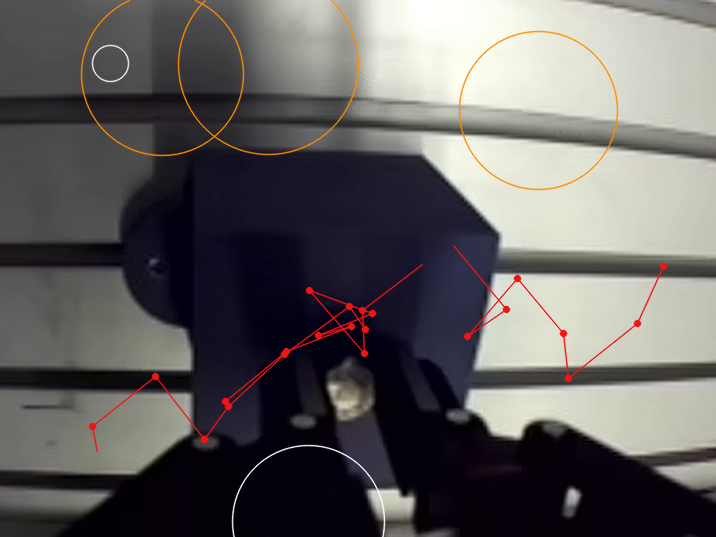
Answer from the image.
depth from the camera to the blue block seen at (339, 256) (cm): 17.5
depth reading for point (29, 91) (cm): 20.6
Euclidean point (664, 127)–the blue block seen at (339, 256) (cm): 16.1
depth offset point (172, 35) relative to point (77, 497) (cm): -6.7
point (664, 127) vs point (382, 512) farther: point (382, 512)
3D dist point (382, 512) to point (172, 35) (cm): 21.0
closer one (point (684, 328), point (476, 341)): point (476, 341)
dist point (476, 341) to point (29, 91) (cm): 15.0
